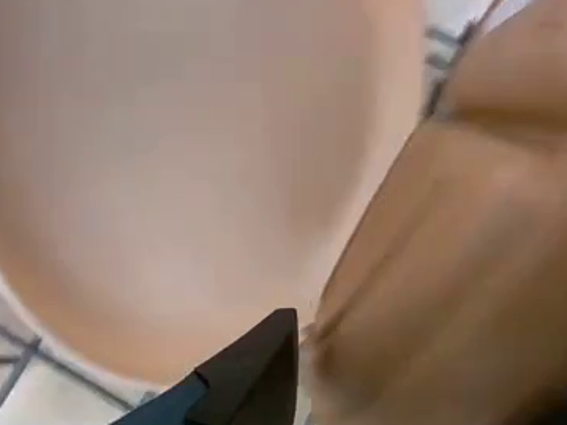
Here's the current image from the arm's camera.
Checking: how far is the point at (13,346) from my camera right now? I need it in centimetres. 27.3 cm
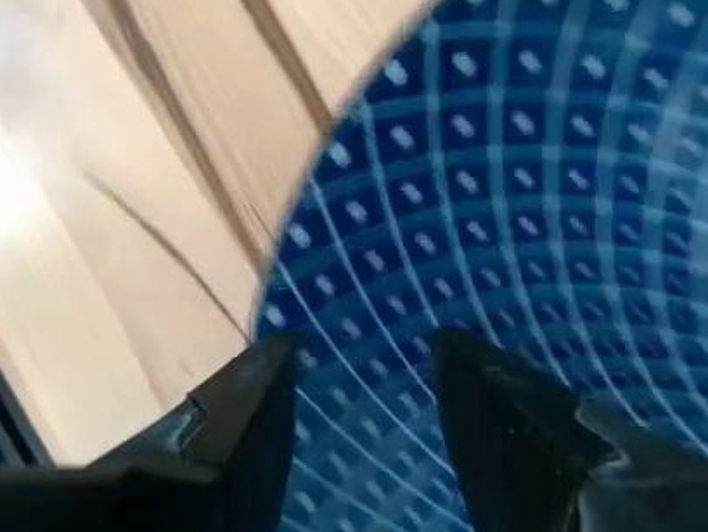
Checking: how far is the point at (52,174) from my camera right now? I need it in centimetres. 15.2 cm
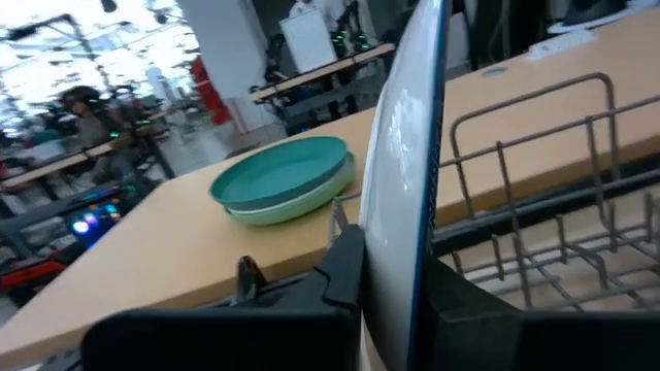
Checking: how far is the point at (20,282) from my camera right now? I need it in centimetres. 212.6 cm
